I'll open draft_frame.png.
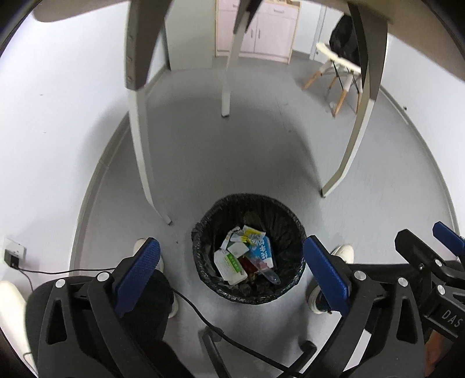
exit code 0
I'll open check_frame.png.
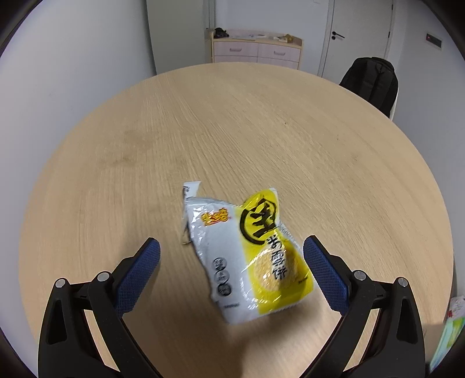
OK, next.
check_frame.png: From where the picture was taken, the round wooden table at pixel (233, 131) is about 229 millimeters away.
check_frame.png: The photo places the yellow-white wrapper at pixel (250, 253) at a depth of 120 millimeters.
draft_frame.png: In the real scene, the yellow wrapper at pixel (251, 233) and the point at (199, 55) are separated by 1501 millimeters, point to point.
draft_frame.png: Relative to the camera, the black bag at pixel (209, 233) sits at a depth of 431 millimeters.
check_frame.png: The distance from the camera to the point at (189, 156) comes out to 202 millimeters.
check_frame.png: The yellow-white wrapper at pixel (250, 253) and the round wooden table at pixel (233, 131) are 165 millimeters apart.
